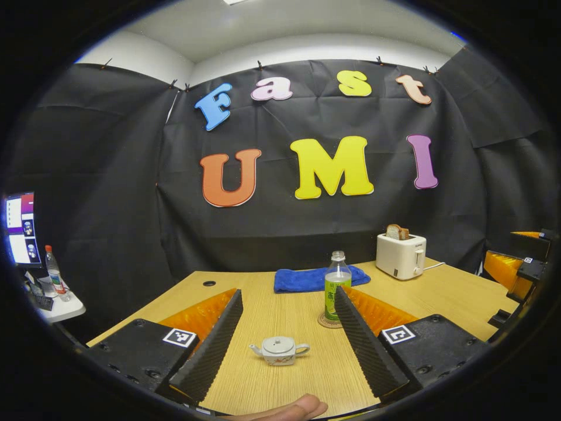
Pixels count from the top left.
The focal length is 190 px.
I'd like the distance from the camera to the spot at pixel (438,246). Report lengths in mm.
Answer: ~610 mm
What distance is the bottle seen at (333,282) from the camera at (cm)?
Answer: ~34.0 cm
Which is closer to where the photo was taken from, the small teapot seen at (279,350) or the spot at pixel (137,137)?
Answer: the small teapot seen at (279,350)
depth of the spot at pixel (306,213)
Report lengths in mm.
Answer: ~750 mm
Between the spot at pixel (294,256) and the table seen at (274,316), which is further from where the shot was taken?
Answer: the spot at pixel (294,256)
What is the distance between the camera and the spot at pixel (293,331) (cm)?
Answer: ~34.3 cm
